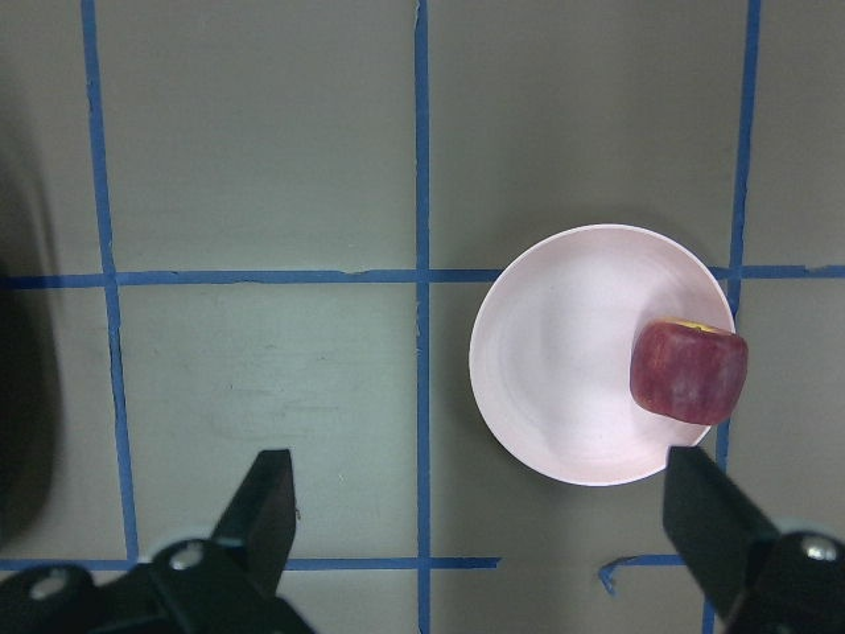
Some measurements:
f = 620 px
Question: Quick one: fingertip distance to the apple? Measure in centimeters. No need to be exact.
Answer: 29

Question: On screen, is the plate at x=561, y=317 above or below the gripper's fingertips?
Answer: Above

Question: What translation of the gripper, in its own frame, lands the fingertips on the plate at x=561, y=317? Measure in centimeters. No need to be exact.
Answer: 8 right, then 3 down, then 31 forward

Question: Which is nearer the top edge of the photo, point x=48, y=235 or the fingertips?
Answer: Point x=48, y=235

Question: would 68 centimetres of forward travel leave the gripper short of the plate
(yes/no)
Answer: No

